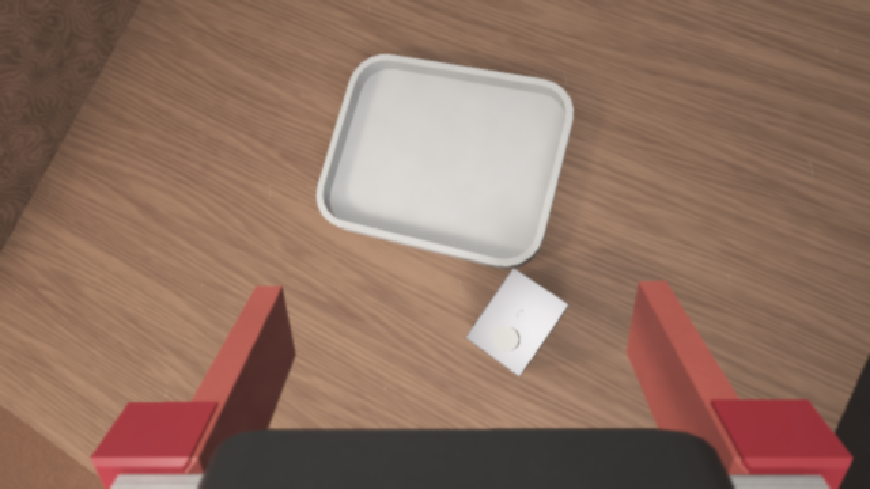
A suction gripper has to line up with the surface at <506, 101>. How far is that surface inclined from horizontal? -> about 0 deg
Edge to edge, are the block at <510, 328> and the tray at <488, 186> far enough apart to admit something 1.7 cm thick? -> no
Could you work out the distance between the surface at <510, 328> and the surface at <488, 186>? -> about 17.6 cm
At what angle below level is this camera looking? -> about 75 deg
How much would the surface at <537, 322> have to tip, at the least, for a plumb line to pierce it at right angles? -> about 0 deg
